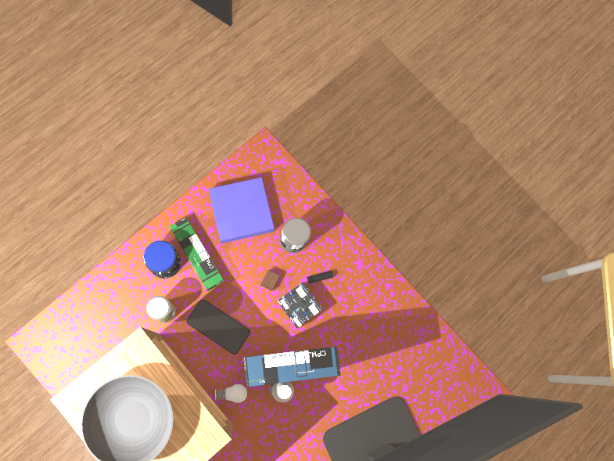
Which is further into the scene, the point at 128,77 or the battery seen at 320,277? the point at 128,77
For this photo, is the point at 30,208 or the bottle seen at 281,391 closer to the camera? the bottle seen at 281,391
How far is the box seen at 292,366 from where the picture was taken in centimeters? around 130 cm
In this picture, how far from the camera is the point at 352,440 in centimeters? around 154 cm
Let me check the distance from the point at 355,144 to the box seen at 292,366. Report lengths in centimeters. around 142 cm
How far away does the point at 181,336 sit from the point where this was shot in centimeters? around 156 cm
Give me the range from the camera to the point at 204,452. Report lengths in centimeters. around 122 cm
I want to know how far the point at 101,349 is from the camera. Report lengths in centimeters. around 153 cm
